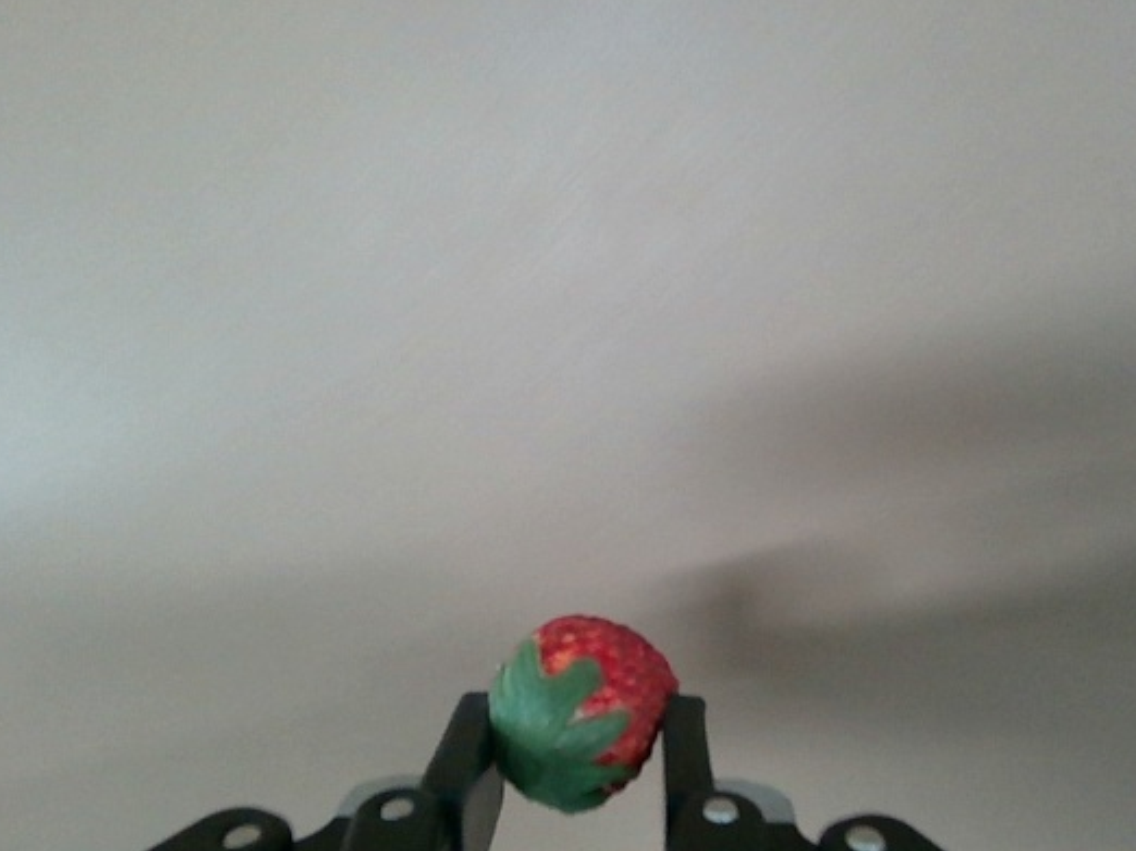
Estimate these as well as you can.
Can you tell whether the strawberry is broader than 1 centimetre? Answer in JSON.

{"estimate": true}

